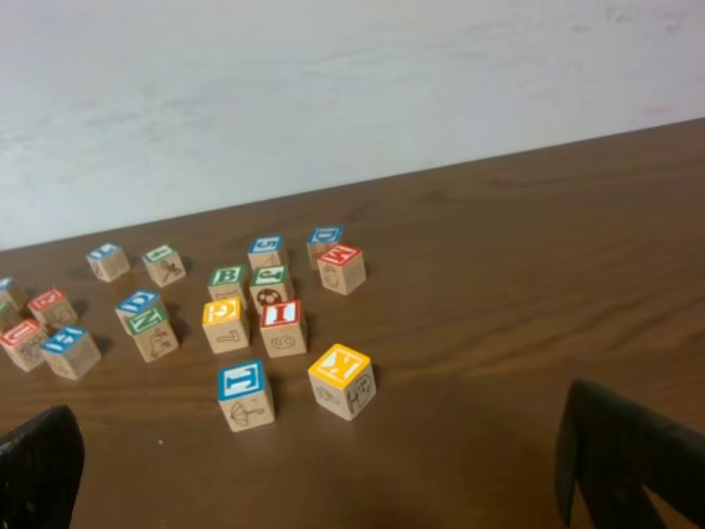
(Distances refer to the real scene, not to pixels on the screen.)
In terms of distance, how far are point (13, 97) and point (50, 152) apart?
0.236 ft

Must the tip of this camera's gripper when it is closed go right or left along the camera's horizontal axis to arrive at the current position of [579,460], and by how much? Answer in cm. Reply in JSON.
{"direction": "right", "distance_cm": 5.1}

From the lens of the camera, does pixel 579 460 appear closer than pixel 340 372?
Yes

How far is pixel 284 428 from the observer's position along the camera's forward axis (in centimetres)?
30.6

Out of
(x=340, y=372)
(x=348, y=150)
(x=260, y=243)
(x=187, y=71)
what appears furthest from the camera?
(x=348, y=150)

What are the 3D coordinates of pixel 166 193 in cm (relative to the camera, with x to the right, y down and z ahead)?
(-24.6, -9.4, 60.9)

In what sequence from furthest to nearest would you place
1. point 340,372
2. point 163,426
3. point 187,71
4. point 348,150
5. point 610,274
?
1. point 348,150
2. point 187,71
3. point 610,274
4. point 163,426
5. point 340,372

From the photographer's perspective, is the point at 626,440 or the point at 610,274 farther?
the point at 610,274

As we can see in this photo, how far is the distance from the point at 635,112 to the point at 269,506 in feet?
2.017

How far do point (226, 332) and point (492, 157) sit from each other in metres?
0.418

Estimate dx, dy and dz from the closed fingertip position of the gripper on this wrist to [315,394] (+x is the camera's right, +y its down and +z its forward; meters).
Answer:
(-0.017, 0.055, 0.232)

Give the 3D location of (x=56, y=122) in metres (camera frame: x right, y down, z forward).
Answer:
(-0.363, -0.174, 0.549)

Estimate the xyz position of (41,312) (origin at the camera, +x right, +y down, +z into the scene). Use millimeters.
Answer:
(-290, 45, 417)

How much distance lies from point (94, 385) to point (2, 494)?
34.3 cm

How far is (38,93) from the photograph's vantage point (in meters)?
0.530

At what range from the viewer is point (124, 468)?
295 millimetres

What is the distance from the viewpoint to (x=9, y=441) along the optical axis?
0.230ft

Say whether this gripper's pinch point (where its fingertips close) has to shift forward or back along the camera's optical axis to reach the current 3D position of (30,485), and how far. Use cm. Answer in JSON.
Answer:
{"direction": "back", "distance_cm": 2.1}

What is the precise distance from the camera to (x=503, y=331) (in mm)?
354

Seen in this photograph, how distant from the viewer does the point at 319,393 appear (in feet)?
1.017

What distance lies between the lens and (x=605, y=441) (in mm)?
84

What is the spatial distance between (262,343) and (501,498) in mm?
206

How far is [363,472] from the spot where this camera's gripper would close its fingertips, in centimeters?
19.8

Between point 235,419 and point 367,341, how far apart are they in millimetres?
115

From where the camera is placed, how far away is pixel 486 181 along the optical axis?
0.566m

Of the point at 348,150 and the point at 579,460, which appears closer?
the point at 579,460

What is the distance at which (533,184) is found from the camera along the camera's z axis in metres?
0.540
